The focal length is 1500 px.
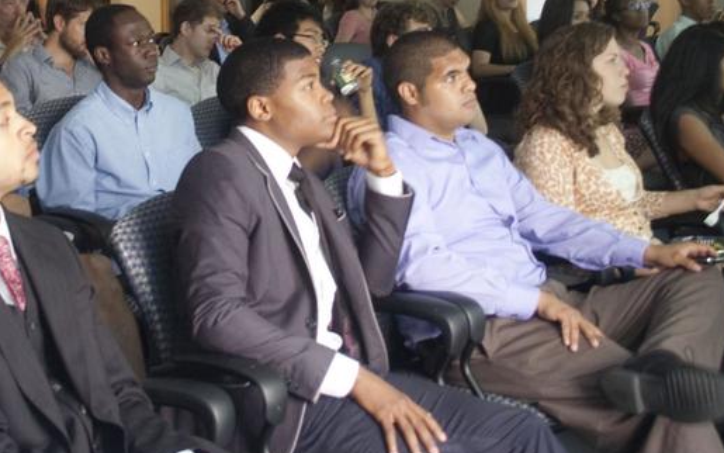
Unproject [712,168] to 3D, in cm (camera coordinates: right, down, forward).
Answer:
(110, -18, 468)

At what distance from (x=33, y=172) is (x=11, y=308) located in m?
0.24

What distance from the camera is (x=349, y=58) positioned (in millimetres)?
6311

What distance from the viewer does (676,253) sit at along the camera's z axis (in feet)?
12.4

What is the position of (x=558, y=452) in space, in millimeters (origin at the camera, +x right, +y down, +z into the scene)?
(397, 455, 3028)

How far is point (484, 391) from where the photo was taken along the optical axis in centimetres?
339

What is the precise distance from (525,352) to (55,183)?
5.02 ft

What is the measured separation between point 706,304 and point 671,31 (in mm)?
5294

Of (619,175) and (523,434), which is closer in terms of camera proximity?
(523,434)

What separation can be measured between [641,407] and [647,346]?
0.36m

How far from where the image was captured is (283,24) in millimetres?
5419

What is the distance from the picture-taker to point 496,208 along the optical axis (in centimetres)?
373

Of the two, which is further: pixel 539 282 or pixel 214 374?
pixel 539 282

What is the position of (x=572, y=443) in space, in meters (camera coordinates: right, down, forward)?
(0.61, 0.63, 4.35)

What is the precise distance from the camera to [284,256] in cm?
299

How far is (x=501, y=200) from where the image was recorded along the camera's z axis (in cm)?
375

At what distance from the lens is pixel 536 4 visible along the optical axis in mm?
12250

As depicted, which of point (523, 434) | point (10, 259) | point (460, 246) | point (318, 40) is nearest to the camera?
point (10, 259)

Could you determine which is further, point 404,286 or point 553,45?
point 553,45

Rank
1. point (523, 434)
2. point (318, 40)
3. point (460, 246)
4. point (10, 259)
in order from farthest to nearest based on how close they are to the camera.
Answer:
point (318, 40) → point (460, 246) → point (523, 434) → point (10, 259)

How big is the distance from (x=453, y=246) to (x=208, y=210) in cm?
87

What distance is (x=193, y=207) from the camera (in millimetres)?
2924

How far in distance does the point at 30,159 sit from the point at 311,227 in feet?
2.49
